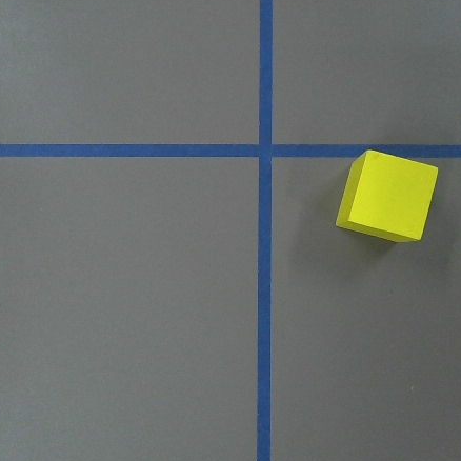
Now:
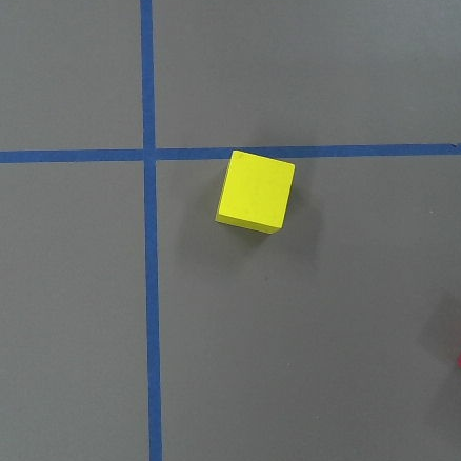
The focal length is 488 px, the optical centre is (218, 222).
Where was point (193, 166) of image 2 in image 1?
[312, 165]
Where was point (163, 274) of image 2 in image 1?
[276, 281]
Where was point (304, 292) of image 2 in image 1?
[433, 309]
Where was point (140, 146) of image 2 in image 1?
[255, 142]
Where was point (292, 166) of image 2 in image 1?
[435, 170]
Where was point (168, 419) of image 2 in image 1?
[278, 436]
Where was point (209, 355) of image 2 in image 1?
[324, 371]
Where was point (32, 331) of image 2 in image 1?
[138, 333]
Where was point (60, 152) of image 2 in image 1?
[171, 146]
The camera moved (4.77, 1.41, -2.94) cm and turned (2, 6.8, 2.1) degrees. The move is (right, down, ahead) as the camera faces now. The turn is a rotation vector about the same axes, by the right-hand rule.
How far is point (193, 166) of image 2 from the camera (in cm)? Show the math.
Match in image 1: (312, 165)
Lens distortion: small
With the camera's turn undone = (312, 165) rotated by (-2, -6.8, -2.1) degrees = (251, 181)
Parallax in x = 251 - 193 = 58 px
Pixels from centre = 251 - 218 = 33 px
Depth = (focal length · move right - pixels from centre · move ahead) / parallax = (488 · 4.77 - 33 · (-2.94)) / 58 = (2327.76 - (-97.02)) / 58 = 2424.78 / 58 = 41.8 cm
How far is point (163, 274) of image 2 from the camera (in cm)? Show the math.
Match in image 1: (276, 281)
Lens distortion: small
With the camera's turn undone = (276, 281) rotated by (-2, -6.8, -2.1) degrees = (220, 297)
Parallax in x = 220 - 163 = 57 px
Pixels from centre = 220 - 218 = 2 px
Depth = (focal length · move right - pixels from centre · move ahead) / parallax = (488 · 4.77 - 2 · (-2.94)) / 57 = (2327.76 - (-5.88)) / 57 = 2333.64 / 57 = 40.9 cm
